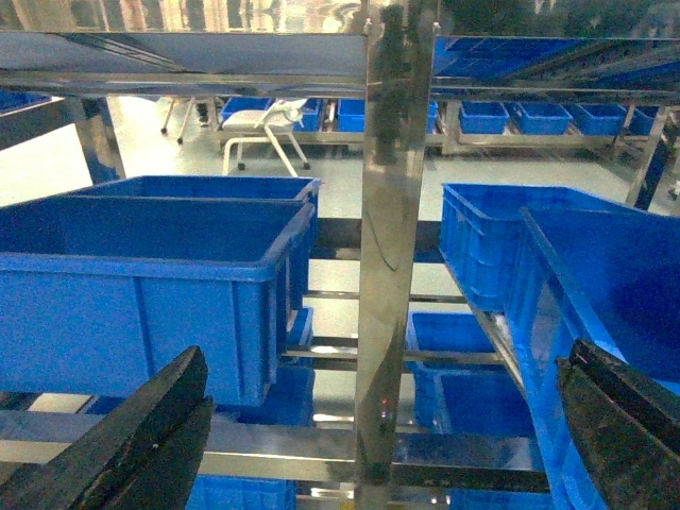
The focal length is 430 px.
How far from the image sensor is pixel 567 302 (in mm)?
393

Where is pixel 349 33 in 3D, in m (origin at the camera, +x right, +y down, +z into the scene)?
(0.000, -0.131, 0.241)

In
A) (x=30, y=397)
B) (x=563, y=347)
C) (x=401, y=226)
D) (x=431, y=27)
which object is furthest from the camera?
(x=30, y=397)

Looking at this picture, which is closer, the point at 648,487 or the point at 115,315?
the point at 648,487

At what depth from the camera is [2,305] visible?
17.49 inches

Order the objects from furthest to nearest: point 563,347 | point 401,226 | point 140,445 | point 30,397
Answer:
point 30,397, point 563,347, point 401,226, point 140,445

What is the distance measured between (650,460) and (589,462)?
2.3 cm

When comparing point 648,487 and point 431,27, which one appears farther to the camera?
point 431,27

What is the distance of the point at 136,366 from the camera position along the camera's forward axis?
46.6 centimetres

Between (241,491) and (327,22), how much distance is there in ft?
2.344

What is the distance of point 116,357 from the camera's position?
46.4 cm

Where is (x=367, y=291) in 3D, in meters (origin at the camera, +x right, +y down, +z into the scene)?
(0.013, 0.020, 0.324)

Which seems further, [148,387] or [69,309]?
[69,309]

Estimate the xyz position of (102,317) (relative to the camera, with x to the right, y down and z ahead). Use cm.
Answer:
(-25.5, 5.4, 44.2)

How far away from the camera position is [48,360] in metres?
0.473

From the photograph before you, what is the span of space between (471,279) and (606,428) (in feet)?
2.231

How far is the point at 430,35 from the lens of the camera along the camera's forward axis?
0.770 ft

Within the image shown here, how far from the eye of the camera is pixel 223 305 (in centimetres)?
42.8

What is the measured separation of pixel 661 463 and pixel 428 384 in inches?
36.79

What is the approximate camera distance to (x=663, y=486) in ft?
0.238

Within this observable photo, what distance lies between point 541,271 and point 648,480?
0.474 meters

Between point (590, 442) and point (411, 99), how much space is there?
8.33 inches

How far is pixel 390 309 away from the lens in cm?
33.0
